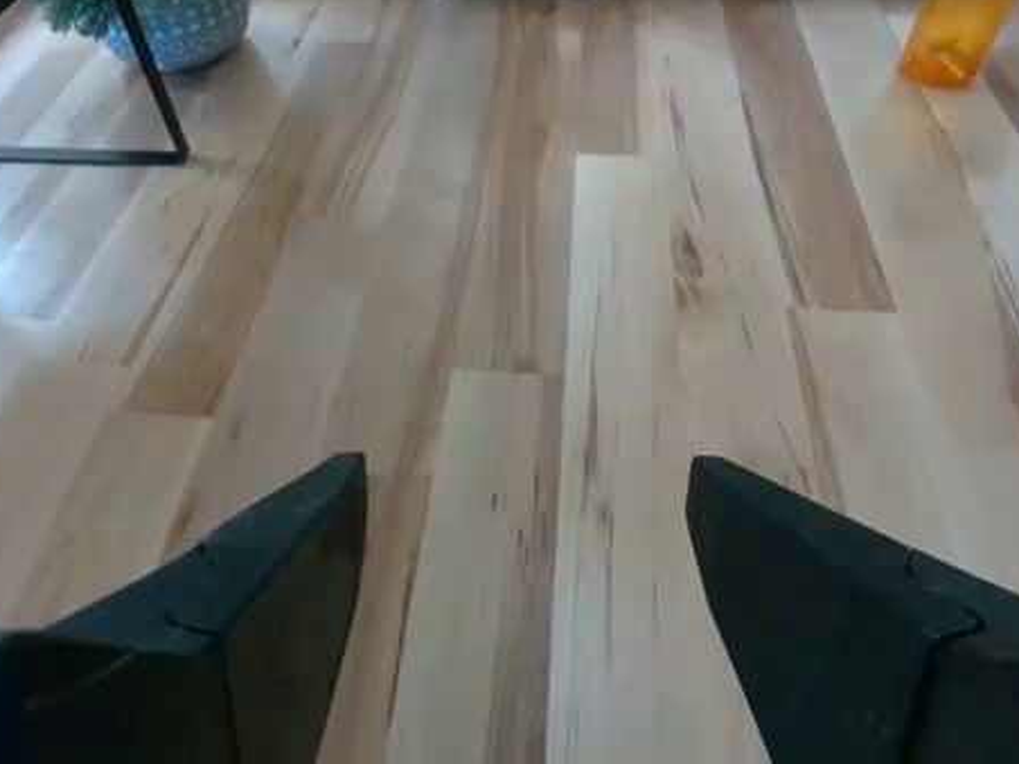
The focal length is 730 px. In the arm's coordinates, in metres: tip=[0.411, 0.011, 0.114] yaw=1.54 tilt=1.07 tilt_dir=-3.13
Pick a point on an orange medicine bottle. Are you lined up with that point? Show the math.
Orange medicine bottle: pixel (938, 41)
Going straight down, the gripper lands at: (542, 737)
Error right in the image ≈ 0.230 m
Error up in the image ≈ 0.329 m
Image right, in the arm's axes = (cos(yaw), sin(yaw)) = (cos(1.54), sin(1.54)) = (0.031, 1.000)
Image up, in the arm's axes = (-sin(yaw), cos(yaw)) = (-1.000, 0.031)
Move = error right · image right + error up · image up = 0.230 · (0.031, 1.000) + 0.329 · (-1.000, 0.031) = (-0.322, 0.240) m
New position = tip + move = (0.411, 0.011) + (-0.322, 0.240) = (0.089, 0.251) m
Distance to move = √((-0.322)² + 0.240²) = 0.402 m
Lined up (within 0.02 m)? 0.402 ≥ 0.02, so no
